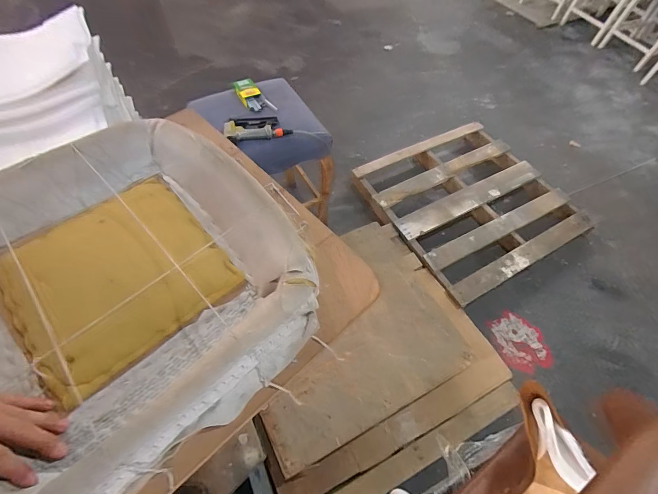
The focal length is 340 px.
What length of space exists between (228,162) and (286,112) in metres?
0.81

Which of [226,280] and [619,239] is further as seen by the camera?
[619,239]

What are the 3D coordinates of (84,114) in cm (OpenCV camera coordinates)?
(-96.5, -52.5, 135.6)

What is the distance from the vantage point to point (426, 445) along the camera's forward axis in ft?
4.23

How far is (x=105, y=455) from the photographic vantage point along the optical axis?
387 millimetres

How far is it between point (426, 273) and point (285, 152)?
90.2 cm

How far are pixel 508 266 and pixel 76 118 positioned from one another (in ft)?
6.55

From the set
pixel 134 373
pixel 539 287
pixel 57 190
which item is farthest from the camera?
pixel 539 287

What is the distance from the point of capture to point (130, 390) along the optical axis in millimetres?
474

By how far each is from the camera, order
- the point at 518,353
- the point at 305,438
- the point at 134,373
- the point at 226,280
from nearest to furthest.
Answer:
the point at 134,373, the point at 226,280, the point at 305,438, the point at 518,353

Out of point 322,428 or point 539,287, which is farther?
point 539,287

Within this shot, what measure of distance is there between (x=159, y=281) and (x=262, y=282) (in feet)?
0.50

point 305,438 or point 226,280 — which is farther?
point 305,438

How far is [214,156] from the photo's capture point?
0.63 metres

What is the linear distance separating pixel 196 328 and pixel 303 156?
0.90 metres

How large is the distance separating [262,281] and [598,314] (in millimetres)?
1897

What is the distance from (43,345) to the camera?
1.612ft

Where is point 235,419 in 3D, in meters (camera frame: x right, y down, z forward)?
(-0.129, 0.239, 0.474)

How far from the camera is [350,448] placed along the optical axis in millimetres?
1278

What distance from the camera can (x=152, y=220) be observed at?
0.60 meters

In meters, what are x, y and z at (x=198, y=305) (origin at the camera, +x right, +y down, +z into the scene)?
(-0.203, 0.092, 0.533)

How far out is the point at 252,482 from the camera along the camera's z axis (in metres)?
1.19

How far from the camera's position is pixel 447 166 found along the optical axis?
2.07 metres
